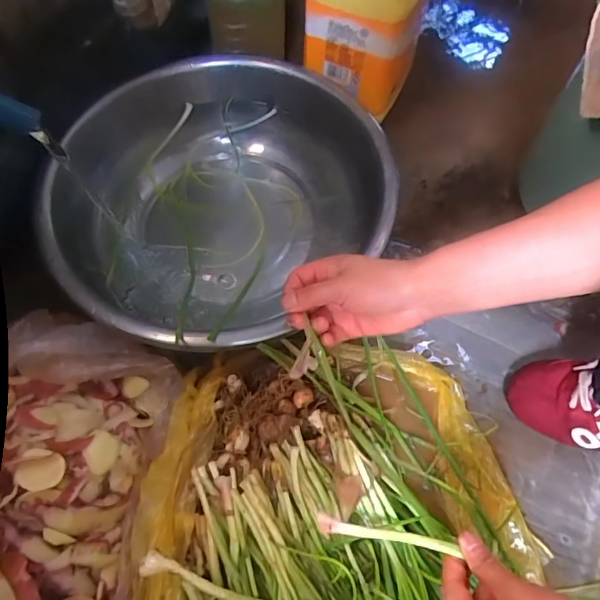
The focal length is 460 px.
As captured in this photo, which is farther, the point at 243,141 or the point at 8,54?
the point at 243,141

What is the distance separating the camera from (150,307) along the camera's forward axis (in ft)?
1.64

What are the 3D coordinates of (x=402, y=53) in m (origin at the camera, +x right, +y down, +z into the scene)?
(0.129, -0.312, 0.582)

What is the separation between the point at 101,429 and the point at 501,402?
429 mm

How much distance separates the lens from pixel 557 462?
502 millimetres

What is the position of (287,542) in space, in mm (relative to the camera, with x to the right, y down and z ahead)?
(-11, 205, 389)

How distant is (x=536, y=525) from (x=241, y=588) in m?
0.31

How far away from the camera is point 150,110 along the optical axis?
0.59 m

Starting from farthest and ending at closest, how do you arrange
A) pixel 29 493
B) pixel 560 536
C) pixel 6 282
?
pixel 6 282
pixel 560 536
pixel 29 493

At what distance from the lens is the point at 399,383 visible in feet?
1.70

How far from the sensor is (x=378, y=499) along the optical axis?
43.1 centimetres

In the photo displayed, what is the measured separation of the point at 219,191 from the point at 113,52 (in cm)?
19.4

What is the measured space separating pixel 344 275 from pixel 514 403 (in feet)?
0.89

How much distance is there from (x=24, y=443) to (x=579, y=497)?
0.55 meters

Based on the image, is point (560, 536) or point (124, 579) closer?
point (124, 579)

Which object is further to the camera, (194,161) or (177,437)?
(194,161)

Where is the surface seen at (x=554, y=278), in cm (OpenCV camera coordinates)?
(18.7, -1.6, 33.9)

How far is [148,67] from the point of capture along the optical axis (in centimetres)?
56.6

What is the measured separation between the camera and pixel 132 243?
0.52 metres

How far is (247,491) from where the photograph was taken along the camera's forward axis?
1.289 feet

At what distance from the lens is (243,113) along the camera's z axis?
0.62m

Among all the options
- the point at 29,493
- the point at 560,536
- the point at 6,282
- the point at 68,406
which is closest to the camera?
the point at 29,493

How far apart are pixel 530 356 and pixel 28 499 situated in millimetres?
543
